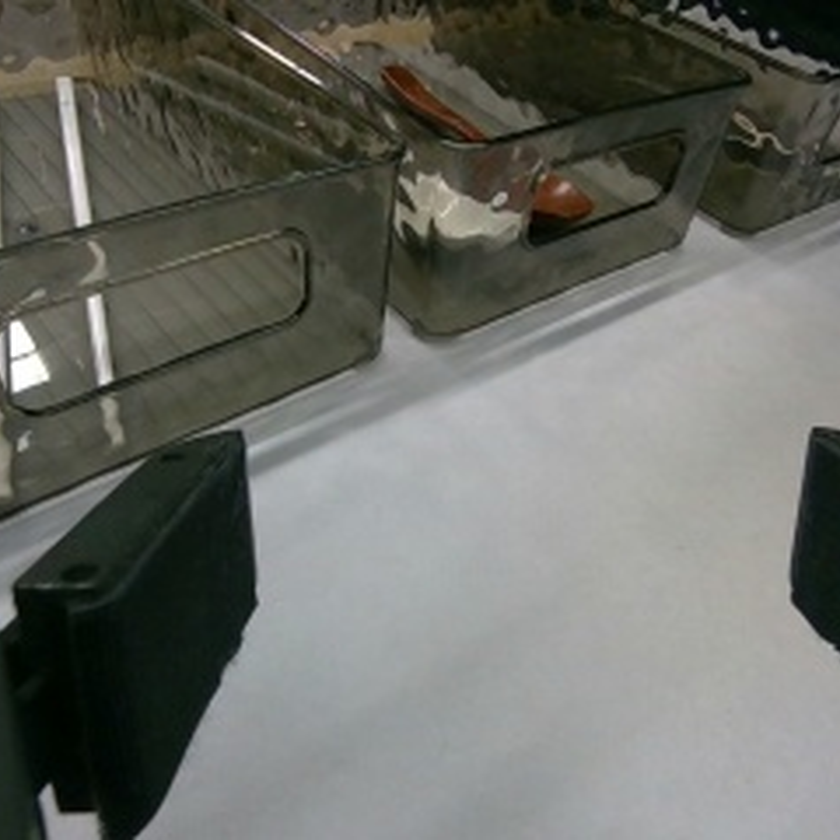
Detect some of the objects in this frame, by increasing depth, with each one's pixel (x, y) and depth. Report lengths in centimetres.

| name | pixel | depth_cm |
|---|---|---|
| brown wooden spoon | [554, 201] | 30.6 |
| white stick | [68, 99] | 36.1 |
| transparent gray plastic bin | [593, 92] | 36.6 |

